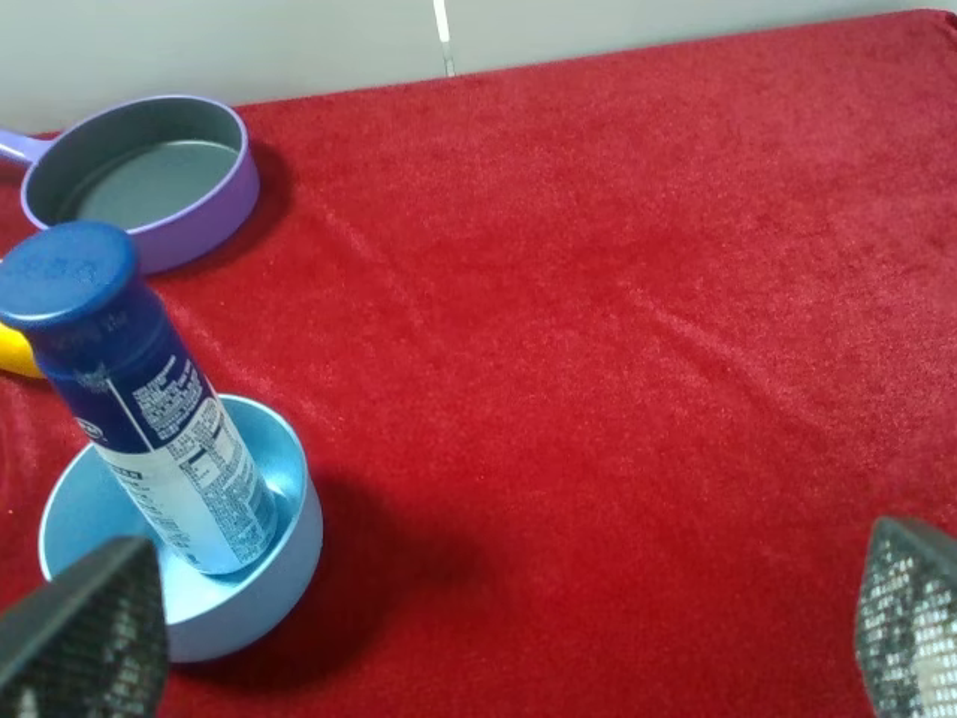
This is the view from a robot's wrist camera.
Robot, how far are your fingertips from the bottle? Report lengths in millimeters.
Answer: 224 mm
